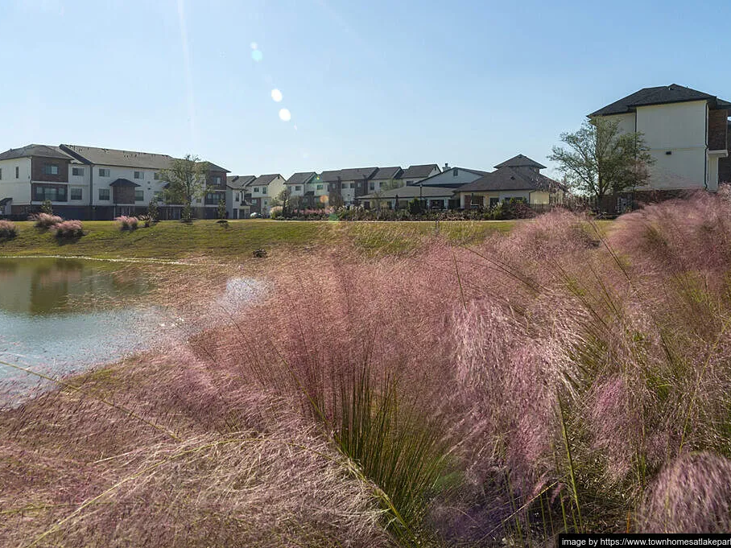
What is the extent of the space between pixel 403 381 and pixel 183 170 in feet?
211

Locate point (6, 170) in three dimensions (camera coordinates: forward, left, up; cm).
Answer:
(6296, 4062, 1164)

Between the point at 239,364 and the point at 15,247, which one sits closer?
the point at 239,364

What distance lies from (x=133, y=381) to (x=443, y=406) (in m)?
1.65

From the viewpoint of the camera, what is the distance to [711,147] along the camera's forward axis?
40388 mm

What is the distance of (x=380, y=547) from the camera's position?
2397mm

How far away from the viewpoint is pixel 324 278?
380cm

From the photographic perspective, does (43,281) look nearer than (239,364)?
No

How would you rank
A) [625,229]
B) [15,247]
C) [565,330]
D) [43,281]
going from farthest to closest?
[15,247] → [43,281] → [625,229] → [565,330]

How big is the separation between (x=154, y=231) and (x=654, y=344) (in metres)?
40.2

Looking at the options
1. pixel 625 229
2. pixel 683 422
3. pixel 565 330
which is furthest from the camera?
pixel 625 229

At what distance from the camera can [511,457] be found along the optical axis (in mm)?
2544

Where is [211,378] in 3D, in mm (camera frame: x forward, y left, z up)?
(2838, 783, -532)

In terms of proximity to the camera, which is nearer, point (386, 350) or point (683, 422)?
point (683, 422)

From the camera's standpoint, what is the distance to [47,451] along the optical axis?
2.41 meters

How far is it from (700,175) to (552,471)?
43.3 metres

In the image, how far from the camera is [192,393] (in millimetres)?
2716

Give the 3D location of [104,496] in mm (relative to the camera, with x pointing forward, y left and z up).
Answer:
(1955, 915, -781)

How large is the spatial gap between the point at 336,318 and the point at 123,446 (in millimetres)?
1352

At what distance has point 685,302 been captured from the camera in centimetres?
425

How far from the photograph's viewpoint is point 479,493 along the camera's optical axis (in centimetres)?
297

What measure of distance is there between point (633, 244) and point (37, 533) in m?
5.77

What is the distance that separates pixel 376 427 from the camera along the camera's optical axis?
3112 mm
